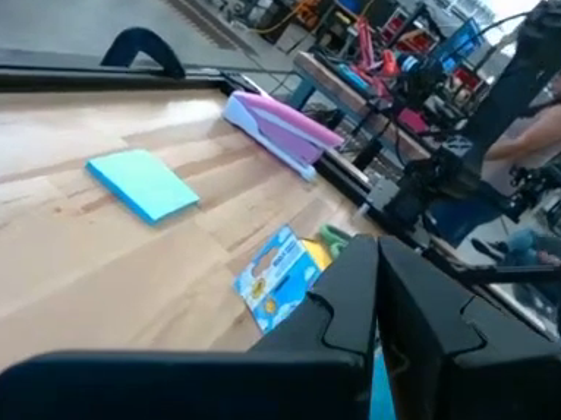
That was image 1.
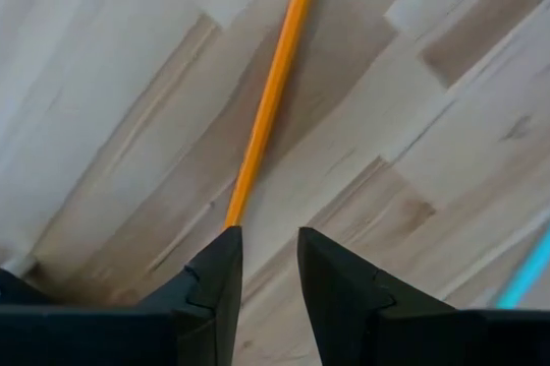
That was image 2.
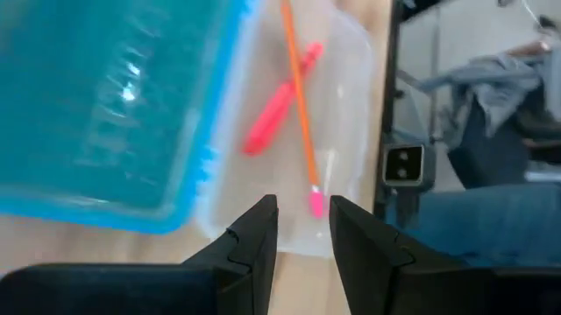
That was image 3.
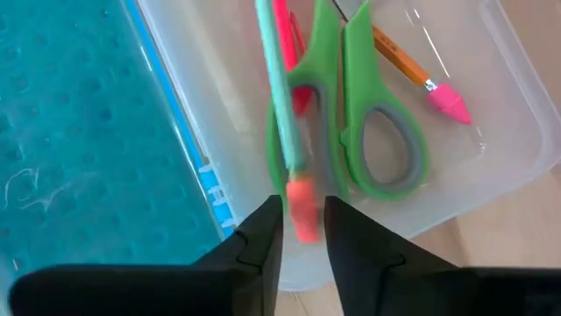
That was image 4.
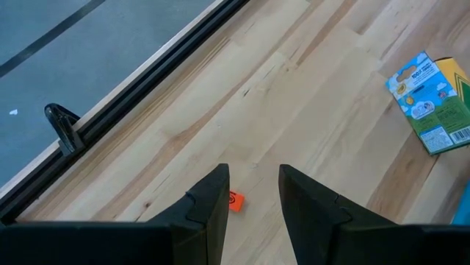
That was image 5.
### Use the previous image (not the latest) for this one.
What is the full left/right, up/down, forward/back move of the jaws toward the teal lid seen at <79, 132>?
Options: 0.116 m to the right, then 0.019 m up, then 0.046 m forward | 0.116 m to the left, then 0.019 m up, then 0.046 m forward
0.116 m to the left, then 0.019 m up, then 0.046 m forward

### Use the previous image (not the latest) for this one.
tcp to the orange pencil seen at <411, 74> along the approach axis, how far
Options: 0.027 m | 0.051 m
0.051 m

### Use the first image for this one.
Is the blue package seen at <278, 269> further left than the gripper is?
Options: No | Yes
Yes

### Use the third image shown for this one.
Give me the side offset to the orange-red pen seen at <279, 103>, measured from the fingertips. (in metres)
0.013 m to the left

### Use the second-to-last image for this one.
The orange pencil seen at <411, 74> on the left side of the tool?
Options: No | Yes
No

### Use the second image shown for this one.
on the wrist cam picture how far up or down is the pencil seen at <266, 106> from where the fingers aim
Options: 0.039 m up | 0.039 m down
0.039 m up

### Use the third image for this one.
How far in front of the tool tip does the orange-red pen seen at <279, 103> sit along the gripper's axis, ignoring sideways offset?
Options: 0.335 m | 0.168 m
0.168 m

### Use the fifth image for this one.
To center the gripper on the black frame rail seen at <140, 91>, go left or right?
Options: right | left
left

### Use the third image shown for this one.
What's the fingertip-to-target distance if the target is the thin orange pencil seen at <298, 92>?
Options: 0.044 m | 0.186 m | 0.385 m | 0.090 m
0.186 m

